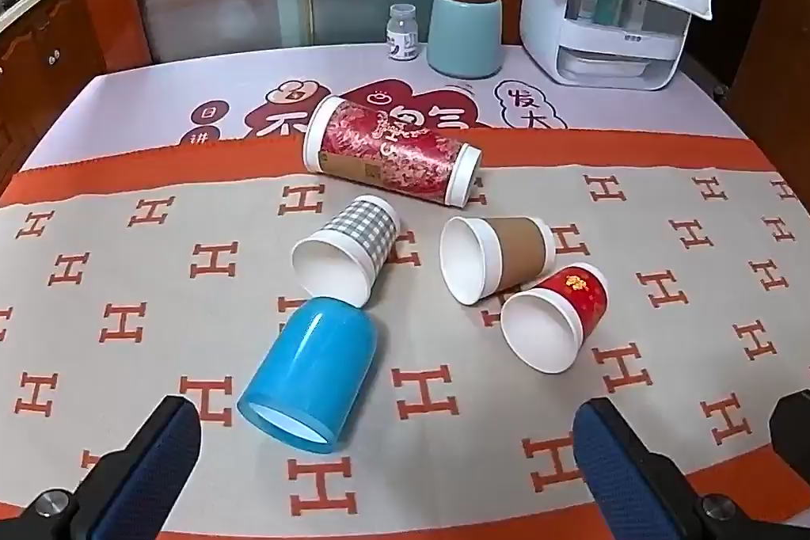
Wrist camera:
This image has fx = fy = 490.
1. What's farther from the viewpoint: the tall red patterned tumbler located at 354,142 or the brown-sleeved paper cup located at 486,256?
tall red patterned tumbler
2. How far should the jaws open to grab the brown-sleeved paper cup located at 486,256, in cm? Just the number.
6.1
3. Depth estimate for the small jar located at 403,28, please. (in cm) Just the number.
69.9
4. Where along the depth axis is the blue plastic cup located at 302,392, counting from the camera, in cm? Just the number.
31.1
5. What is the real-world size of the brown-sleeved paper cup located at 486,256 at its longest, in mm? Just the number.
103
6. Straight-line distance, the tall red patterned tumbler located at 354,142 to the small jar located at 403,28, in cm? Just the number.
34.2
